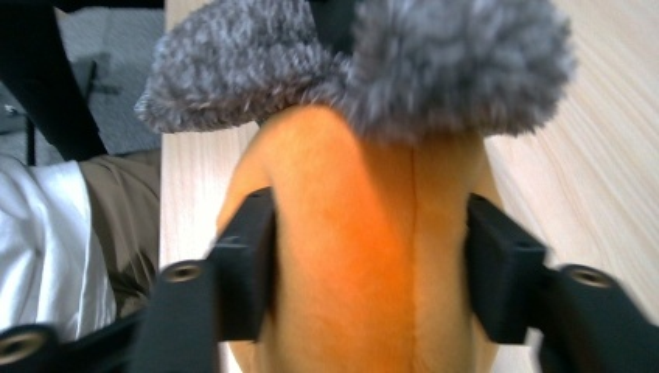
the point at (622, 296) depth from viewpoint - 2.4 in
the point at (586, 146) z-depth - 9.5 in
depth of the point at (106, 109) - 44.8 in
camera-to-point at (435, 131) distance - 2.9 in
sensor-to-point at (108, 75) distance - 48.1 in
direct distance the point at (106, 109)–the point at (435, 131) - 52.8 in
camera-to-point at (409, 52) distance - 2.5 in
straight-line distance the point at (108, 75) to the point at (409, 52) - 57.8 in
